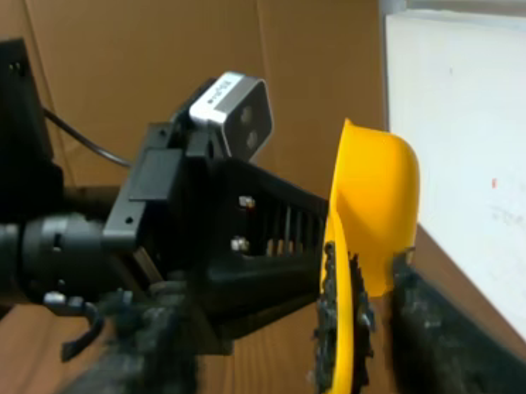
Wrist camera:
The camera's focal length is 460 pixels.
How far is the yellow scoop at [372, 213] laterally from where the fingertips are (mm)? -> 31 mm to the right.
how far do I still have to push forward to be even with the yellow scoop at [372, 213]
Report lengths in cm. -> Roughly 5.6 cm.
